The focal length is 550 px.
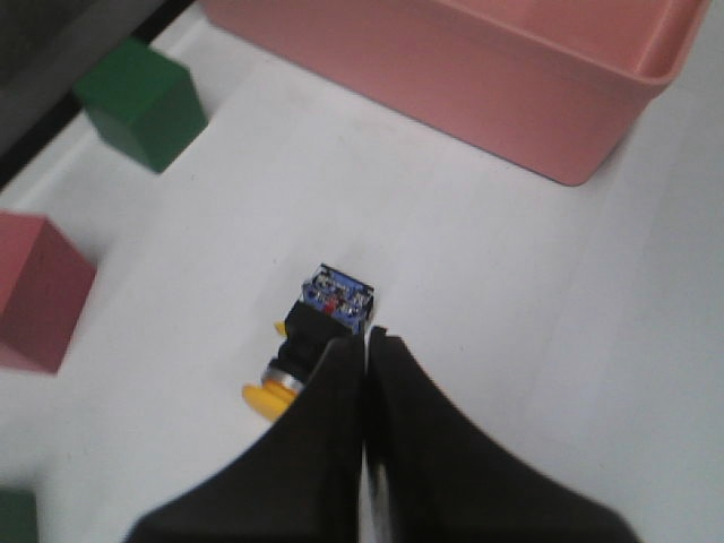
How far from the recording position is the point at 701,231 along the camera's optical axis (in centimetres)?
32.5

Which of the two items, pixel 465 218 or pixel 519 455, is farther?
pixel 465 218

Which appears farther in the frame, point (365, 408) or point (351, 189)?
point (351, 189)

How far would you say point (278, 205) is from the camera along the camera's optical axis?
1.116ft

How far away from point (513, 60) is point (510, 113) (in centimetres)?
3.9

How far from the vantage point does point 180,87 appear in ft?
1.08

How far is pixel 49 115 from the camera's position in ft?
1.15

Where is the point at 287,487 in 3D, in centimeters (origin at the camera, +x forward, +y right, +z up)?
(6.3, -0.8, -2.7)

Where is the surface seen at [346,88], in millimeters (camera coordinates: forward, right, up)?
(379, -11, 108)

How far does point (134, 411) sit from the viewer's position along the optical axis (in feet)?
0.93

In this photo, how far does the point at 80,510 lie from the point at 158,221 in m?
0.16

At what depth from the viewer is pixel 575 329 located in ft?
0.98

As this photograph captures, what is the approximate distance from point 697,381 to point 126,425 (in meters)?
0.29

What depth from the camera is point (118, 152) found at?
35.9cm

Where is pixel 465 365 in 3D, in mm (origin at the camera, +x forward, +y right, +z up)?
(292, 54, -63)

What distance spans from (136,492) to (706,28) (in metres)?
0.47

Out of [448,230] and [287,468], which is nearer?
[287,468]

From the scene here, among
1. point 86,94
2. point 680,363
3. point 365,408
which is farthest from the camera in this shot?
point 86,94

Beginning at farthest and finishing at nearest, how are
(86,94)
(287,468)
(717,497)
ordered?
(86,94), (717,497), (287,468)

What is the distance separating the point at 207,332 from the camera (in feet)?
1.00

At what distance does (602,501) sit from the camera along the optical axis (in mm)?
261

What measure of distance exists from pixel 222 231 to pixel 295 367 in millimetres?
109

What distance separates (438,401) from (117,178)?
1.042 feet
